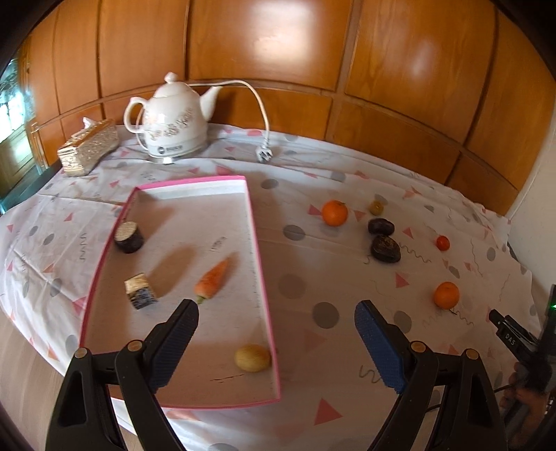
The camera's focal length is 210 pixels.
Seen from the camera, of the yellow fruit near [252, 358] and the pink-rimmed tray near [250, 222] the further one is the pink-rimmed tray.
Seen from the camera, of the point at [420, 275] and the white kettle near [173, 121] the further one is the white kettle near [173, 121].
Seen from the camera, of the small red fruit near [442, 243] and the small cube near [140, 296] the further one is the small red fruit.
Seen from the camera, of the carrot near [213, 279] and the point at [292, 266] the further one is the point at [292, 266].
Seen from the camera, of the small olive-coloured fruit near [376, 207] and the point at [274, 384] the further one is the small olive-coloured fruit near [376, 207].
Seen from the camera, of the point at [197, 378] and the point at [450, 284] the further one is the point at [450, 284].
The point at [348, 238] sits 29.8 cm from the camera.
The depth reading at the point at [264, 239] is 27.3 cm.
